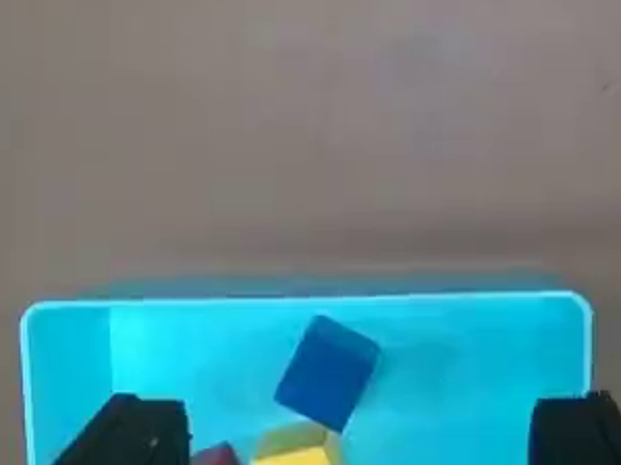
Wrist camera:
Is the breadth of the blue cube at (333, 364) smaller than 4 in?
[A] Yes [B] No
[A] Yes
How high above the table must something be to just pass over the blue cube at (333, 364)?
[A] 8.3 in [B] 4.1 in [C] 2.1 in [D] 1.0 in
[C] 2.1 in
